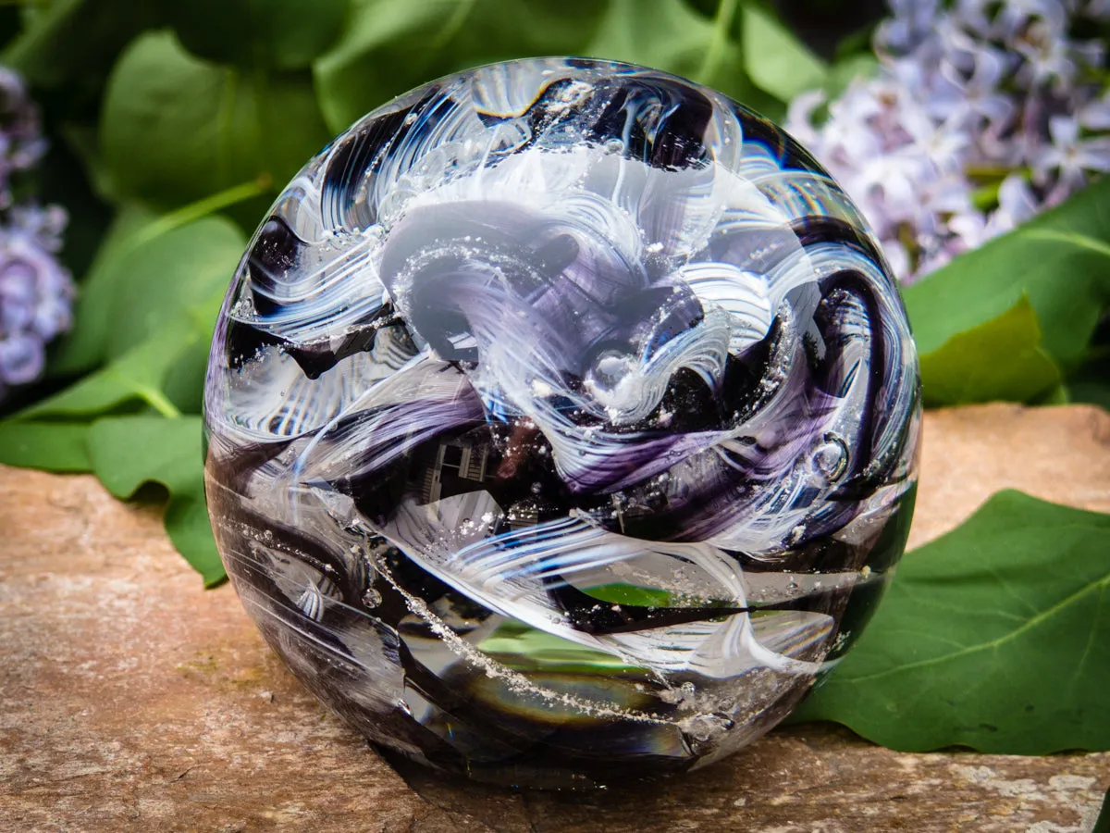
width of the glass orb at column 561, row 426 in scene (cm) = 7.3
closer to viewer the green leaf at column 200, row 126 vs the glass orb at column 561, row 426 = glass orb
